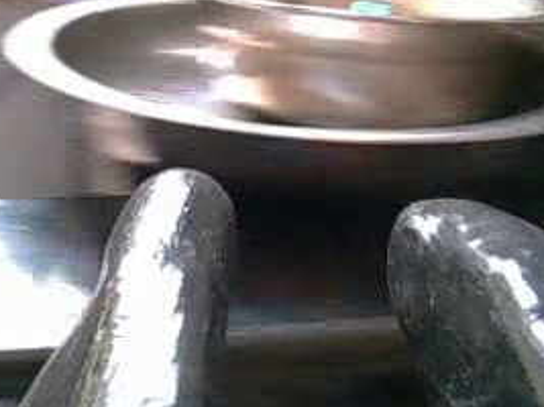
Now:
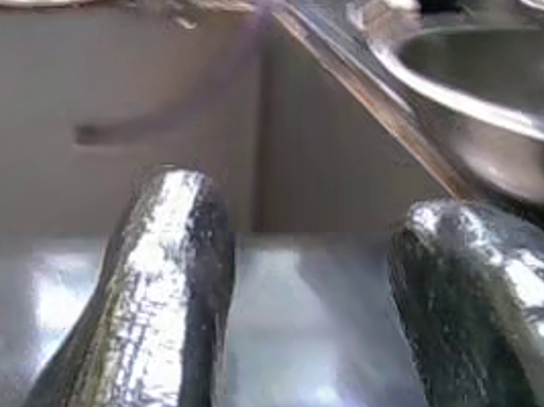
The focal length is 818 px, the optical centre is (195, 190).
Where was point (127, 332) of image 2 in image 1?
on the gripper
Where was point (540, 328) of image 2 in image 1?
on the gripper
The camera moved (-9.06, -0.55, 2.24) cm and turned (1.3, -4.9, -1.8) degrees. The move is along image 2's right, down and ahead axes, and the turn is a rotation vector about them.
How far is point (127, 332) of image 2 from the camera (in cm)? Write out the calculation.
In image 1: it moves with the camera, so can't triangulate
Estimated depth ≈ 6.6 cm
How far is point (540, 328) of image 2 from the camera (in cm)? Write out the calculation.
In image 1: it moves with the camera, so can't triangulate
Estimated depth ≈ 6.7 cm
